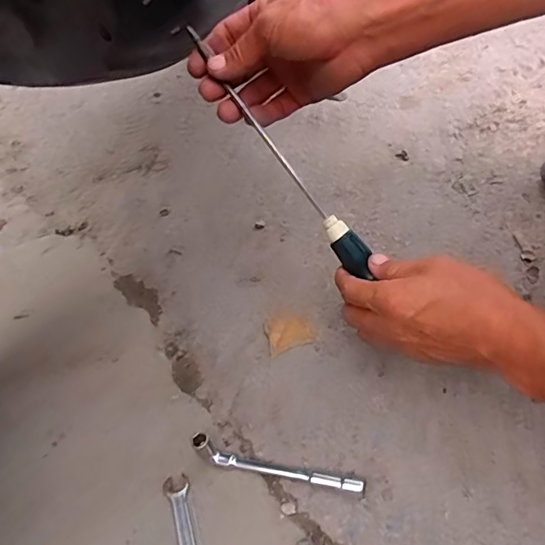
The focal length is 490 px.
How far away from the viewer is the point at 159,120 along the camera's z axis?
2.857ft

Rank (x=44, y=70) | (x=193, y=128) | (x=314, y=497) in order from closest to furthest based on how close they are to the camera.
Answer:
(x=314, y=497), (x=44, y=70), (x=193, y=128)

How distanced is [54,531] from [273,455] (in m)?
0.171

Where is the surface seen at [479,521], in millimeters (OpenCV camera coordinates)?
(146, 176, 331)

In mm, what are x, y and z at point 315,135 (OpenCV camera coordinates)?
(67, -208, 756)

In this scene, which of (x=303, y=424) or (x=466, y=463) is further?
(x=303, y=424)

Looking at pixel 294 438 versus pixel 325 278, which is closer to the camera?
pixel 294 438

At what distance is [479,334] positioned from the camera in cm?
32.9

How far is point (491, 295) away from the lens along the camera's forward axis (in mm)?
332

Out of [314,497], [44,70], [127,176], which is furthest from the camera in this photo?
[127,176]

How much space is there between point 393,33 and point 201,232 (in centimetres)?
34.0

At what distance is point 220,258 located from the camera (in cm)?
58.1

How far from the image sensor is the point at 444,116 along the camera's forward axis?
760 mm

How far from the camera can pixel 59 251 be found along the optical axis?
648 mm

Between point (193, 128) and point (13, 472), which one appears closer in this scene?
point (13, 472)

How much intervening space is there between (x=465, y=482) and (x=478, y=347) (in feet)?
0.357

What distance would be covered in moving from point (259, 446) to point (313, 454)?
46 mm

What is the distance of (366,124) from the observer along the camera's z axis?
0.762 meters

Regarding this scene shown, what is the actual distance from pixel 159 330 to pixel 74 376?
0.290 ft

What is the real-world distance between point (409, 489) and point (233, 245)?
344 millimetres

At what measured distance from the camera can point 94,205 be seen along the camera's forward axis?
2.330ft

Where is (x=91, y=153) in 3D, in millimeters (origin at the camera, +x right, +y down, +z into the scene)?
(-287, -189, 825)

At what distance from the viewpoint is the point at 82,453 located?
1.392 ft
